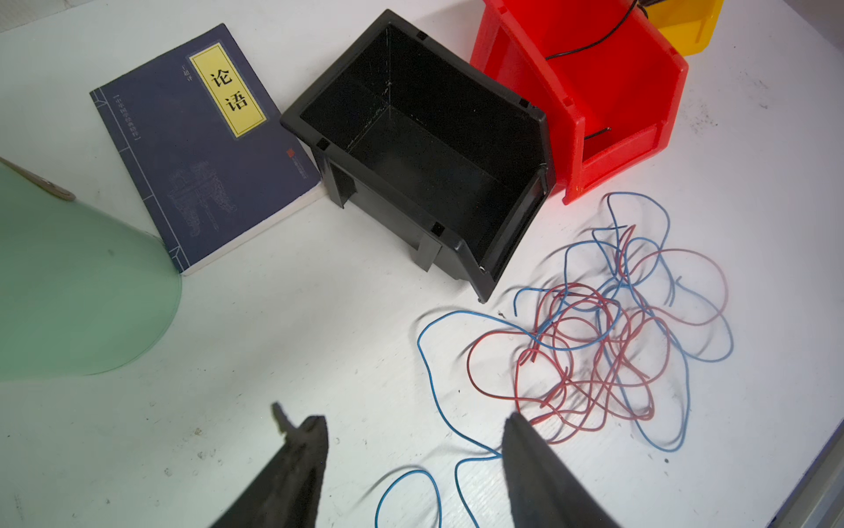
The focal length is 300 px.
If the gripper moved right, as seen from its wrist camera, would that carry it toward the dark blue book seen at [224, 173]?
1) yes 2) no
2)
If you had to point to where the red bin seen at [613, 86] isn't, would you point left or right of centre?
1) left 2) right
1)
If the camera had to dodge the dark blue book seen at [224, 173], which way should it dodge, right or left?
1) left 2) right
2)
